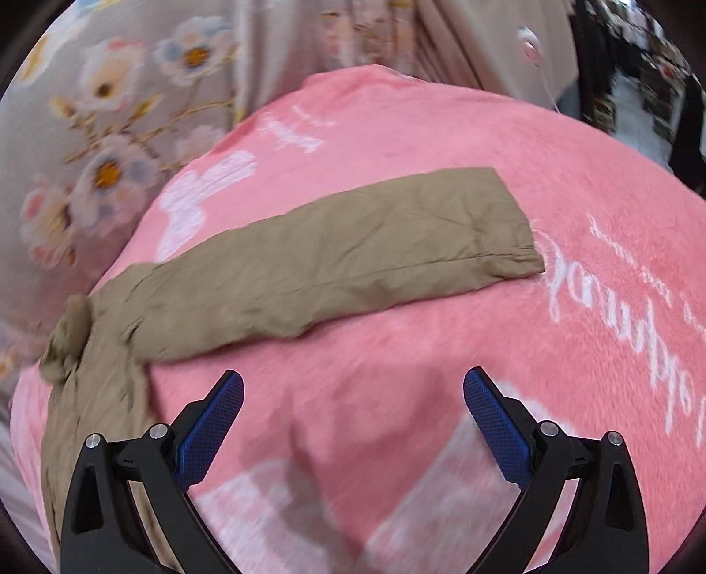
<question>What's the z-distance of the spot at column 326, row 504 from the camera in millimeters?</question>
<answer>124</answer>
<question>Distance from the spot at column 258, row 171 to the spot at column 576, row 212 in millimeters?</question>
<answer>424</answer>
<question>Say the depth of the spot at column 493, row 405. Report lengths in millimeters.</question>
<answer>81</answer>
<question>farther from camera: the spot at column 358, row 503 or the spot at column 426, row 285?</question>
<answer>spot at column 426, row 285</answer>
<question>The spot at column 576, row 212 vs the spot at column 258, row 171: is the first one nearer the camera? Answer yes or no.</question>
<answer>yes</answer>
